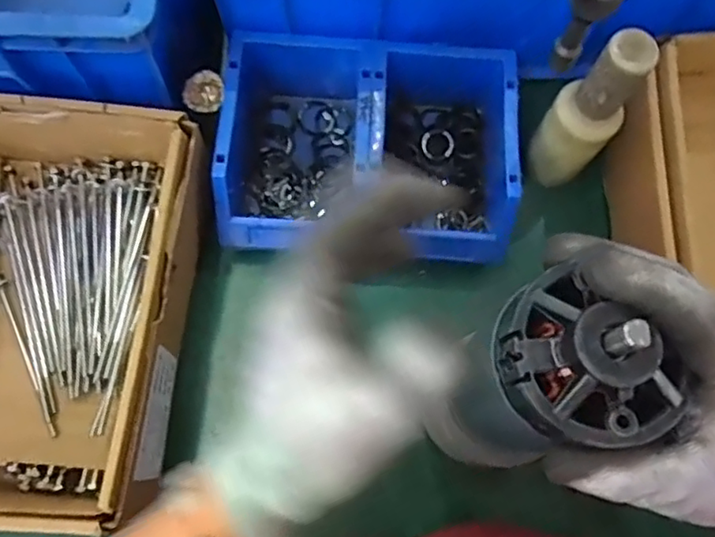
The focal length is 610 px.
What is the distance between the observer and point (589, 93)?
397 millimetres

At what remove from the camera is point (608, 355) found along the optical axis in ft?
0.748

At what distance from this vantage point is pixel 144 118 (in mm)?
415

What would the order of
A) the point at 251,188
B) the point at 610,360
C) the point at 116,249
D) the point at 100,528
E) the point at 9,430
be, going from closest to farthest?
the point at 610,360, the point at 100,528, the point at 9,430, the point at 116,249, the point at 251,188

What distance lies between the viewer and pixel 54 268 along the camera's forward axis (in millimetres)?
435

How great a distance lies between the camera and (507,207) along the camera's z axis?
16.86 inches

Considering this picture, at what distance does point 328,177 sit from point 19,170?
0.773 ft

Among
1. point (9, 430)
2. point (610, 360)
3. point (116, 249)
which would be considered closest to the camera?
point (610, 360)

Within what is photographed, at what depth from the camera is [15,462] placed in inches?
15.30

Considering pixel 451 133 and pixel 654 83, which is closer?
pixel 654 83

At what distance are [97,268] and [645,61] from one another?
0.381 meters

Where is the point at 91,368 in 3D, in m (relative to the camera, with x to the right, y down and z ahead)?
(-0.176, 0.066, 0.407)

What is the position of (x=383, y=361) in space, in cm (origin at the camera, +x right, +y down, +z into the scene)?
(0.9, 3.3, 21.7)

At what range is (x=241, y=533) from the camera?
250mm

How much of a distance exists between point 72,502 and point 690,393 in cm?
36.8

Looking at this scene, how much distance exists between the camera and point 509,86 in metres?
0.446

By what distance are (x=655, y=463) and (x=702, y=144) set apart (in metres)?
0.349

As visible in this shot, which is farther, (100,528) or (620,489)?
(100,528)

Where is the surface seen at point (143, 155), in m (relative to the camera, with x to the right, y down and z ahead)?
(-0.154, -0.081, 0.442)

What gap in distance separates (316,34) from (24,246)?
0.860 feet

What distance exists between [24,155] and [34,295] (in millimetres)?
122

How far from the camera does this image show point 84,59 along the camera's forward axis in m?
0.400

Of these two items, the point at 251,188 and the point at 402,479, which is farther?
the point at 251,188
